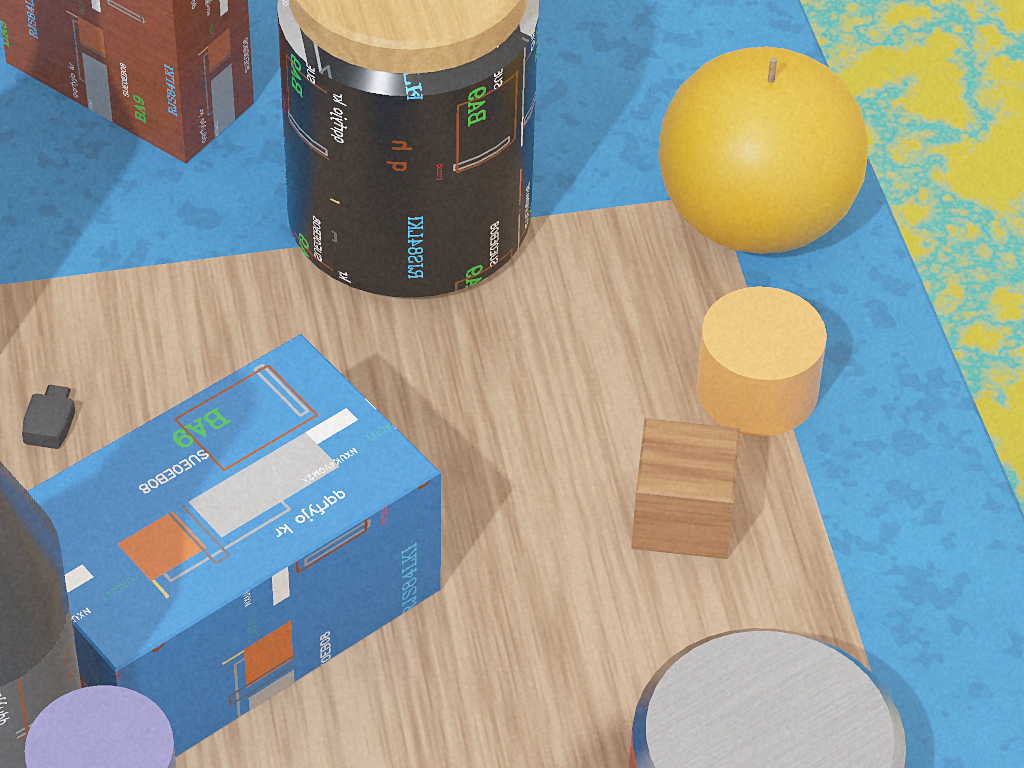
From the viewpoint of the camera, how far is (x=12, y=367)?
1.112m

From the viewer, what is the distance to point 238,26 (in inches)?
45.77

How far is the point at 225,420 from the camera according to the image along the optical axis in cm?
101.6

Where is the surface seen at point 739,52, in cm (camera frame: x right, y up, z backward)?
(8.1, 11.9, -113.1)

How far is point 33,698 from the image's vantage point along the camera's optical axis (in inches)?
35.37

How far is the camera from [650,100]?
1206mm

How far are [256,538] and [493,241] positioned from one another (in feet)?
0.610

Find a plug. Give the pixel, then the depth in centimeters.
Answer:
(48, 417), 108.8 centimeters

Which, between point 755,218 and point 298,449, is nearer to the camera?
point 298,449

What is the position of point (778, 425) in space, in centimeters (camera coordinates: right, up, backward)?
(9.2, -1.4, -109.6)

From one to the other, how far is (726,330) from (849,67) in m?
1.127

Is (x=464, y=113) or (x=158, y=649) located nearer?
(x=158, y=649)

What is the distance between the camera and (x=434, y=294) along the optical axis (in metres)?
1.130

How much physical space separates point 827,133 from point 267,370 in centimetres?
22.3

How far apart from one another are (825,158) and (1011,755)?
225 millimetres

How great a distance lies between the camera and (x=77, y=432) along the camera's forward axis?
109.4cm

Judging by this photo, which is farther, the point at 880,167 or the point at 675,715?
the point at 880,167

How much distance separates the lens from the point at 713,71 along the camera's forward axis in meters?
1.124
